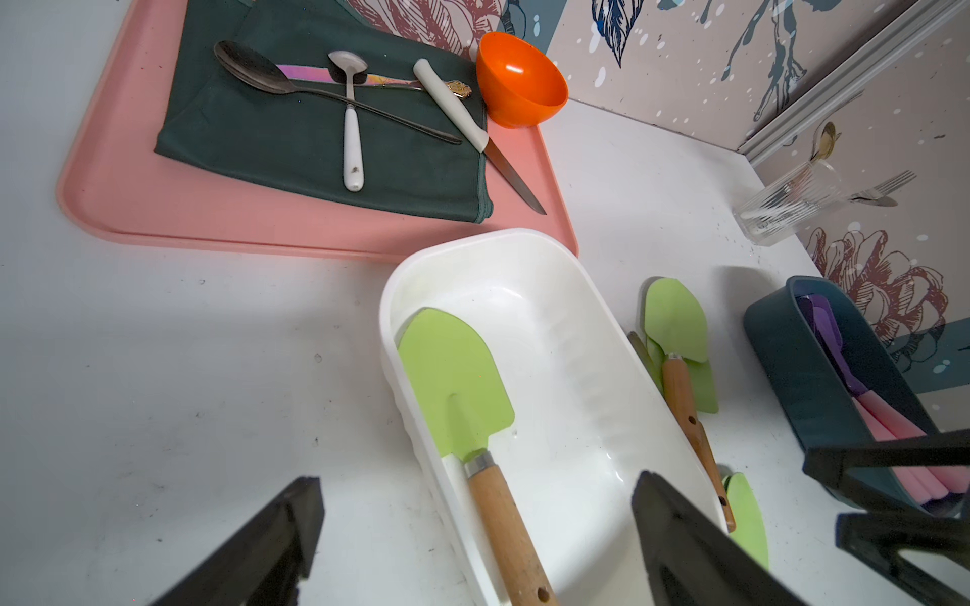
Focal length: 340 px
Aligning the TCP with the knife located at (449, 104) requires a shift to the left.
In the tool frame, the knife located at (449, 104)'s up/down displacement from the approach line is 95 mm up.
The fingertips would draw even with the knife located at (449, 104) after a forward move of 343 mm.
